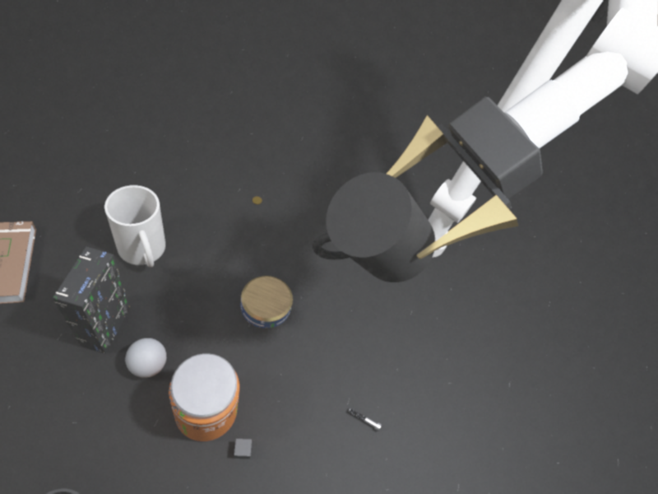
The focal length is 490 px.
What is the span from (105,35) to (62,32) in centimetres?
9.1

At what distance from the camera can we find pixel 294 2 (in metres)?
1.38

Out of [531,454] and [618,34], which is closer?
[618,34]

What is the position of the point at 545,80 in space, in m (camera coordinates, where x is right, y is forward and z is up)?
(0.295, 0.673, 0.227)

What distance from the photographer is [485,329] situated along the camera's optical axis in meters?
0.90

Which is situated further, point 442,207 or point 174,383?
point 442,207

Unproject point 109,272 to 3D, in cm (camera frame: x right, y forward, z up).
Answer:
(-30.1, 67.8, -3.6)

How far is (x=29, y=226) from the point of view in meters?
0.82

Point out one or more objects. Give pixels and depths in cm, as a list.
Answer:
- bolt [366, 420]: 76.2 cm
- ball [145, 357]: 70.8 cm
- mug [136, 235]: 77.8 cm
- block [243, 449]: 69.5 cm

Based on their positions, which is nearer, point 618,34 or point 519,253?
point 618,34

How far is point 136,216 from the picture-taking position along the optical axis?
856 millimetres

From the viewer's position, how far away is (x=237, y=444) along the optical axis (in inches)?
27.45

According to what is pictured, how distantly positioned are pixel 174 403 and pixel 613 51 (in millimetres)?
618

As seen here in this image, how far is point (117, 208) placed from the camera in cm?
81.0

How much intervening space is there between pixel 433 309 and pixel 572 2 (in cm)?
52.3

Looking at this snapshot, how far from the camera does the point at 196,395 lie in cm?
62.5

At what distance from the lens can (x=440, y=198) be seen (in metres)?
0.86

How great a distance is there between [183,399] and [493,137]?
474 millimetres
